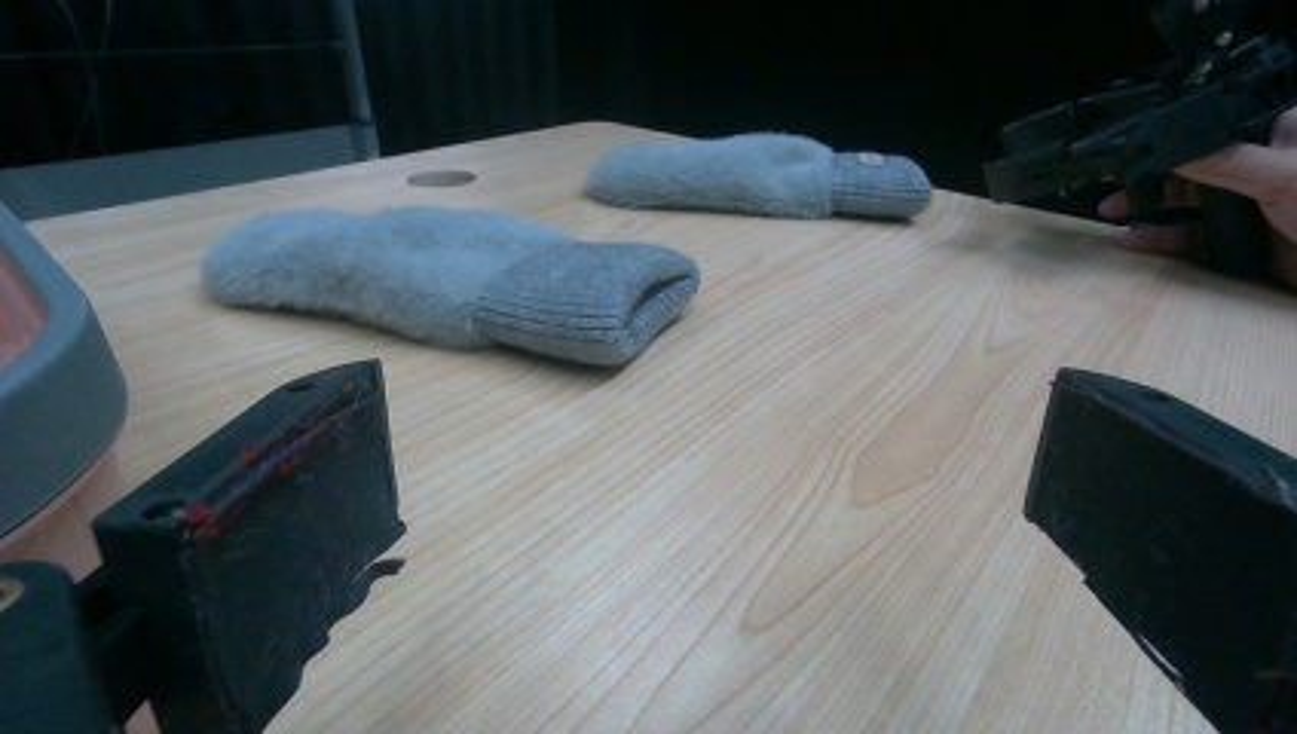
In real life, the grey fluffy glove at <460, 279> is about 215 millimetres long.
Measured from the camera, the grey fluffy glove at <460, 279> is 268 millimetres away.
